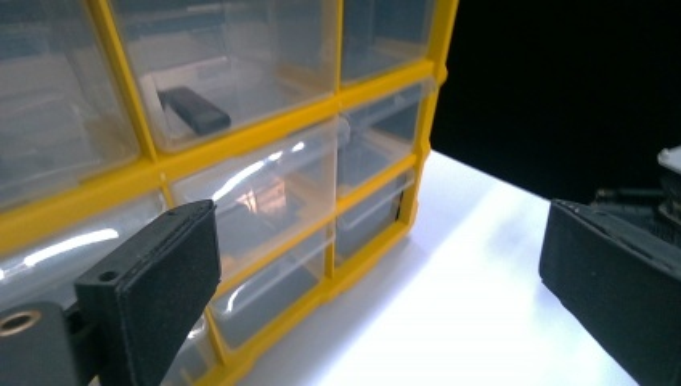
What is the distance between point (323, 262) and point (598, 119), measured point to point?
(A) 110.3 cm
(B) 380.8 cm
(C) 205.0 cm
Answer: (A)
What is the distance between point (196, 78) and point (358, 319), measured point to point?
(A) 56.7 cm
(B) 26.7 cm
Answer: (B)
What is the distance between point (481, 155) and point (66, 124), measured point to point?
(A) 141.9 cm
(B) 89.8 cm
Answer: (A)
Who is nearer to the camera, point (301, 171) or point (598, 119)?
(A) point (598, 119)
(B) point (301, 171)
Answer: (B)
